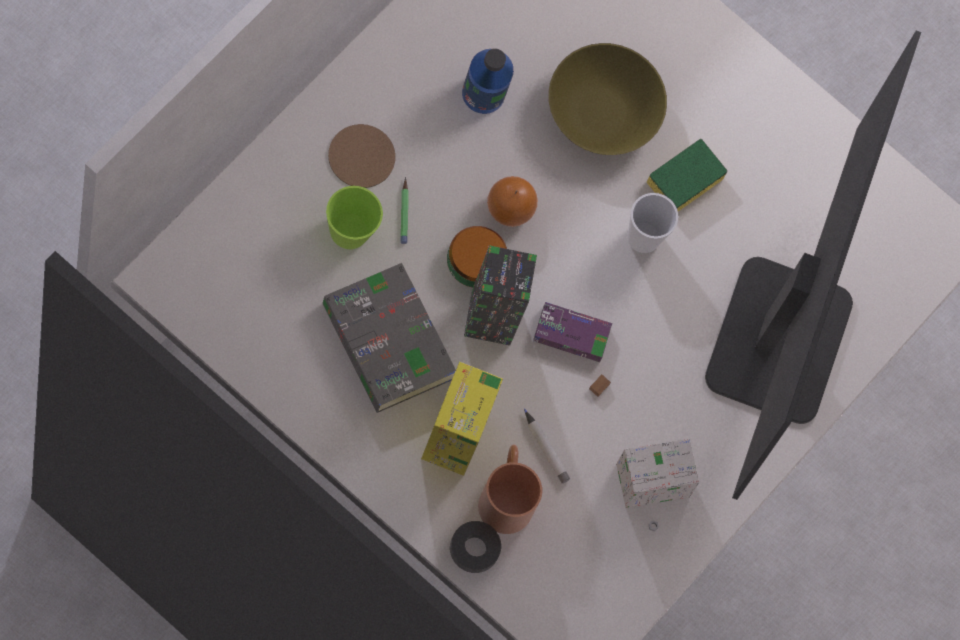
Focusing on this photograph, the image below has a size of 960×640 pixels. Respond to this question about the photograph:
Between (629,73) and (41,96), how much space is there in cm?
121.3

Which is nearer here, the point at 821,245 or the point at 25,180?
the point at 821,245

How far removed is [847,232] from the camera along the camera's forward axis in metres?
5.048

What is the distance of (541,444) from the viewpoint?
540.8 centimetres

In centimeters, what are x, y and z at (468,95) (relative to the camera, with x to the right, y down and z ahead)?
(-1.7, -32.5, 553.8)

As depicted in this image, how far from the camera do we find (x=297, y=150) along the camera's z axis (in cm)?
551.4

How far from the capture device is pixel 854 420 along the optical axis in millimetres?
6354

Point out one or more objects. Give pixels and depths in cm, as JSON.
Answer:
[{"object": "bottle", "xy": [487, 81], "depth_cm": 547.2}, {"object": "pencil", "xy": [404, 213], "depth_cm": 549.4}]

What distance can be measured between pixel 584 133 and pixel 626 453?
512 millimetres

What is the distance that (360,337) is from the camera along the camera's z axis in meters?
5.399

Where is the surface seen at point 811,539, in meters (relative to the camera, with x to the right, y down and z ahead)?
(0.544, 0.360, 6.279)

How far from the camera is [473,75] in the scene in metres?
5.480

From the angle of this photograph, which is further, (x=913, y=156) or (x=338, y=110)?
(x=913, y=156)

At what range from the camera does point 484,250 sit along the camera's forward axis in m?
5.465

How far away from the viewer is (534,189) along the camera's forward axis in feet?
18.015

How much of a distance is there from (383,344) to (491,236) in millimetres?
228

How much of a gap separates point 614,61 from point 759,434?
67.2 cm
